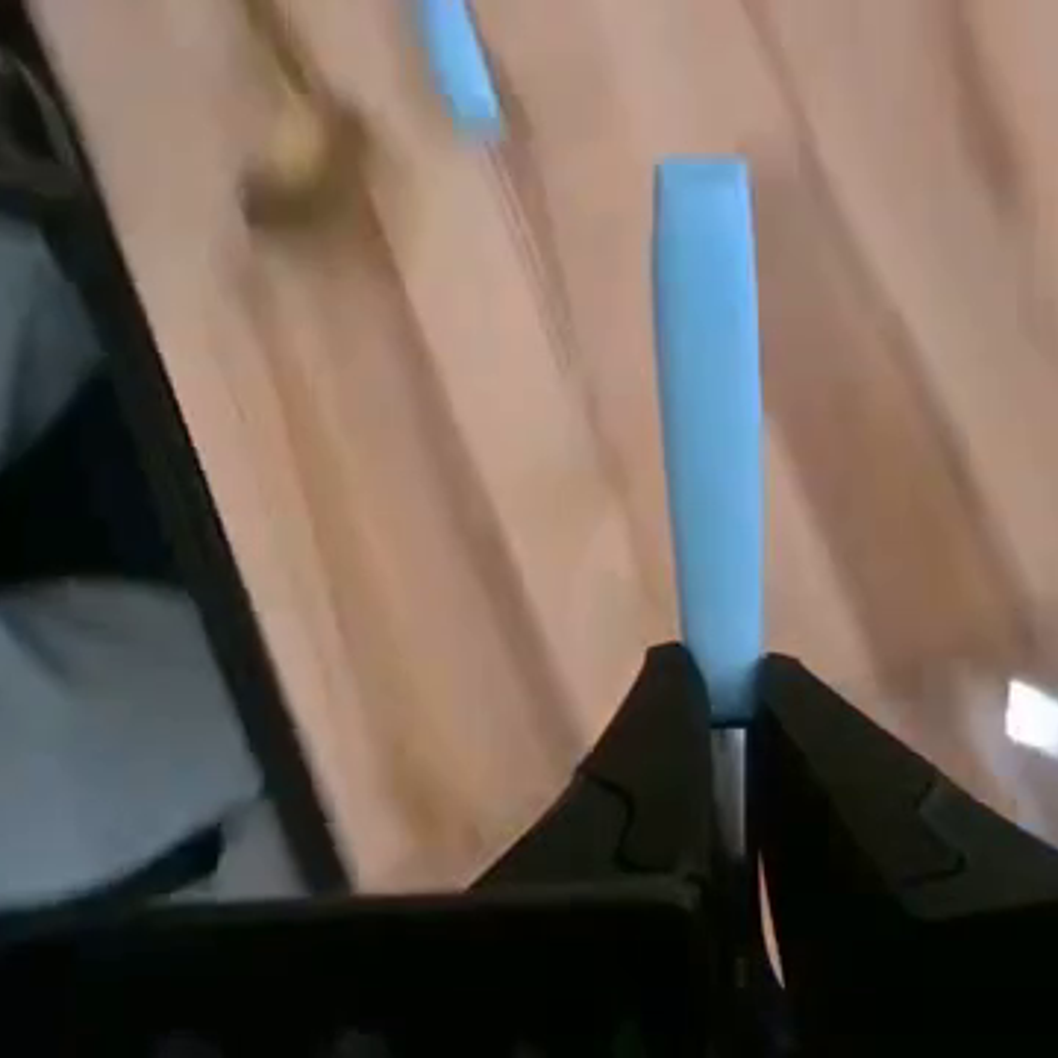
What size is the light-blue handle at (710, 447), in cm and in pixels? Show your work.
True size: about 5.3 cm
Opposite edges: (700, 159), (720, 725)
Size in the image = sqrt((720 - 700)^2 + (725 - 159)^2) = 566 px
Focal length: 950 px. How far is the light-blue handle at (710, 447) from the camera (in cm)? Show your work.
Depth = focal length * true size / size in the image = 950 * 5.3 / 566 = 8.9 cm
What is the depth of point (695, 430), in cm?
9.2
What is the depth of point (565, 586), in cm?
28.8
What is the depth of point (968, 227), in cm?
25.1
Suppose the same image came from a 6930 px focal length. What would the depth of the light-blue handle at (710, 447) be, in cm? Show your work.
Depth = focal length * true size / size in the image = 6930 * 5.3 / 566 = 64.9 cm
